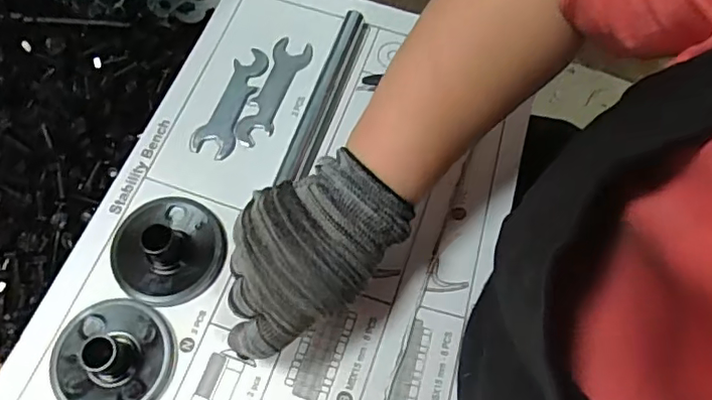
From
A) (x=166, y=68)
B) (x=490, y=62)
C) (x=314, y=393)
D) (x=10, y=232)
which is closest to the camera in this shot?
(x=490, y=62)

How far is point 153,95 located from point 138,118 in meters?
0.021

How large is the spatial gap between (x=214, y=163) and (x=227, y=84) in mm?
67

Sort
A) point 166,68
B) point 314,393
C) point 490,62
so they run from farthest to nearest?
1. point 166,68
2. point 314,393
3. point 490,62

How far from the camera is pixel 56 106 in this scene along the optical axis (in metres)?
0.394

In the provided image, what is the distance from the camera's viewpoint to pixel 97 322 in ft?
1.189

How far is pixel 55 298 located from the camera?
0.375 metres

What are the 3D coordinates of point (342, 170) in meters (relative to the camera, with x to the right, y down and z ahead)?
(-0.007, -0.016, 0.318)

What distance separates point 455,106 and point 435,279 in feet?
0.390

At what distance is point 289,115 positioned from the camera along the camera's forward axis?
0.425 m

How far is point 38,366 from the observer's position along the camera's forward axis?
355mm

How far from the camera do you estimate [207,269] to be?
0.379m

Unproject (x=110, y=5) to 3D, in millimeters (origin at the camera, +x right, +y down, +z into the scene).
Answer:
(-207, -164, 485)

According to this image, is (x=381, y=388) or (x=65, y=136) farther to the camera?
(x=65, y=136)

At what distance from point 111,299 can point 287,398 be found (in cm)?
12.9

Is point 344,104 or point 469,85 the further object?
point 344,104

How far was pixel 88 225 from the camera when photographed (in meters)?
0.396

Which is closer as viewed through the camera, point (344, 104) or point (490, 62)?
point (490, 62)

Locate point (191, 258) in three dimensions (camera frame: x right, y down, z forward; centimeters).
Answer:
(-10.9, 3.9, 38.2)

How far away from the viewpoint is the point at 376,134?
0.331m

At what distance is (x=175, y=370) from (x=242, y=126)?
0.173 m

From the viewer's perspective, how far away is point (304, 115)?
1.396ft

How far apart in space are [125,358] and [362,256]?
0.543 feet
